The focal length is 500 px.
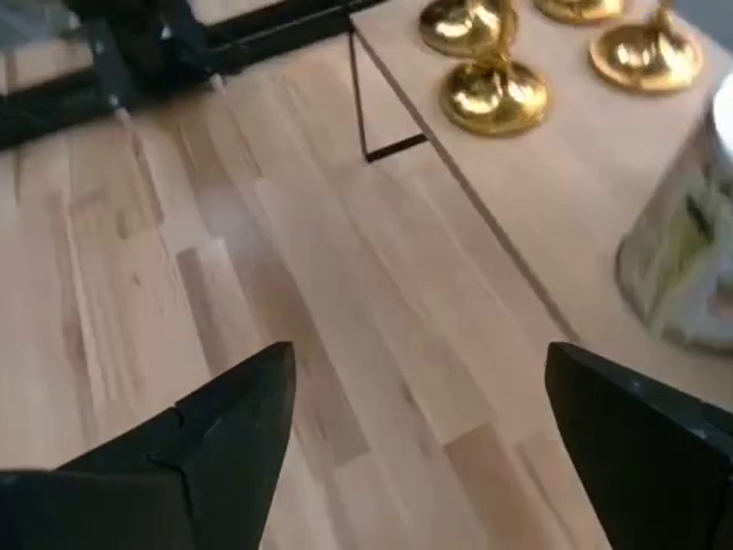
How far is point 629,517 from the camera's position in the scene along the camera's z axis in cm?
7.6

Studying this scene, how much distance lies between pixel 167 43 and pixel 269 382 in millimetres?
543

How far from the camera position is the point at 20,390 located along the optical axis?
0.391 m

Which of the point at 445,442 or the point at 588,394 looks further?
the point at 445,442

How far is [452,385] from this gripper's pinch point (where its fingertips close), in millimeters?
261

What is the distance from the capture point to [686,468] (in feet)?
0.210

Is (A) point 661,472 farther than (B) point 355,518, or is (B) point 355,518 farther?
(B) point 355,518

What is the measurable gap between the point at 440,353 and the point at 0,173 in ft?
1.602

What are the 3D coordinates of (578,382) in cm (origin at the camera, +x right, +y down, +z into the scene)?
(4.0, 2.0, 9.1)

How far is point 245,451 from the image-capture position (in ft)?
0.249

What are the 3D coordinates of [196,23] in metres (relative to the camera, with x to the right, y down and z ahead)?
(-0.192, -0.284, 0.561)

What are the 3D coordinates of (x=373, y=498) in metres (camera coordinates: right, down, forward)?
(0.005, 0.147, 0.324)

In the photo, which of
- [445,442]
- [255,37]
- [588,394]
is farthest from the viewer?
[255,37]

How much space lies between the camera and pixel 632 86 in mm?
288

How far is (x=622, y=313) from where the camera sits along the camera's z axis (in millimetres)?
219

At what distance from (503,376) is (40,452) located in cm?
34.1

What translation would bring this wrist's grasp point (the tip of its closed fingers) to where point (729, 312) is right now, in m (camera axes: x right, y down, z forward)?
(0.119, -0.005, 0.066)

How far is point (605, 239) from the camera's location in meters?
0.240

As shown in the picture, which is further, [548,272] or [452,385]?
[452,385]

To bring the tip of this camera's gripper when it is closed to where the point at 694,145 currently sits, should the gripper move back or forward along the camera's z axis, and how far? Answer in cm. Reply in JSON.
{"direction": "forward", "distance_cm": 5.6}

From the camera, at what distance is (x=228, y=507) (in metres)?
0.070

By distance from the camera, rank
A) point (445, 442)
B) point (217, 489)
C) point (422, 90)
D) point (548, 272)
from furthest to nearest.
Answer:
point (445, 442)
point (422, 90)
point (548, 272)
point (217, 489)

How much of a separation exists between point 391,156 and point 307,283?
156 millimetres

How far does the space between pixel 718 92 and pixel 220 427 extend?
0.619ft

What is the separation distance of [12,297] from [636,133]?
499 millimetres

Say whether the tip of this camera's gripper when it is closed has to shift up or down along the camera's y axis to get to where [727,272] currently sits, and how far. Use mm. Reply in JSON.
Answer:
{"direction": "up", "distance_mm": 19}

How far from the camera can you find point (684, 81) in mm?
284
